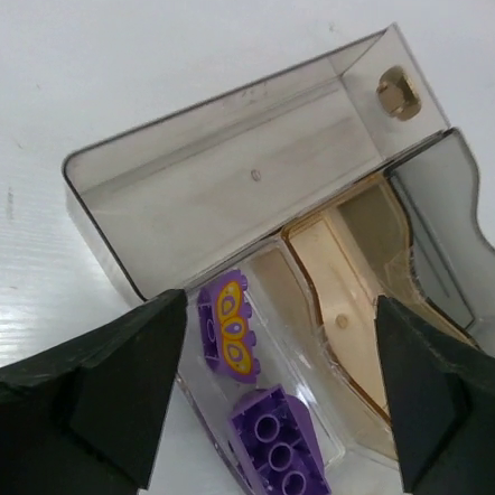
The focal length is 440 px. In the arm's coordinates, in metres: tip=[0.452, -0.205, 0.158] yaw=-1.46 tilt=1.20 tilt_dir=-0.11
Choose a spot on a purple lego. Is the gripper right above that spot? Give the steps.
Purple lego: at (224, 310)
Going straight down, the gripper lands at: (182, 332)
Offset right in the image ≈ 0.013 m
Offset up in the image ≈ 0.010 m
Image right, in the arm's axes = (cos(yaw), sin(yaw)) = (cos(-1.46), sin(-1.46)) = (0.111, -0.994)
Image up, in the arm's axes = (-sin(yaw), cos(yaw)) = (0.994, 0.111)
Move = offset right * image right + offset up * image up = 0.013 * (0.111, -0.994) + 0.010 * (0.994, 0.111) = (0.011, -0.012) m
Goal = tip + move = (0.452, -0.205) + (0.011, -0.012) = (0.463, -0.217) m
Length of the move = sqrt(0.011^2 + (-0.012)^2) = 0.016 m
Lined up (within 0.02 m)? 0.016 < 0.02, so yes
